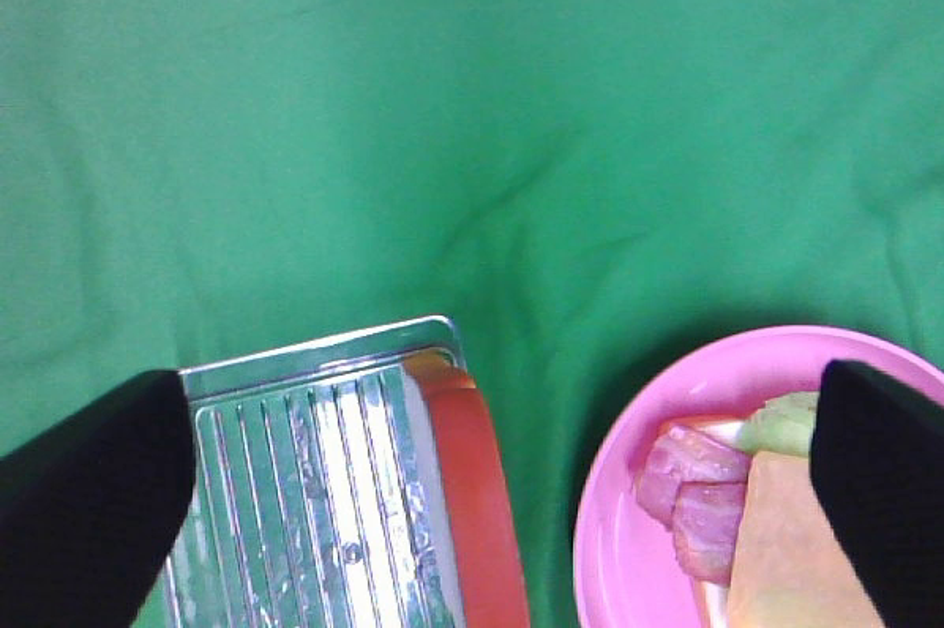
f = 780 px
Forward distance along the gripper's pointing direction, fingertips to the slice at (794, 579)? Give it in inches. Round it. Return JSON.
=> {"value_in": 6}
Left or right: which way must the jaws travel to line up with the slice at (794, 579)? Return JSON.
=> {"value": "right"}
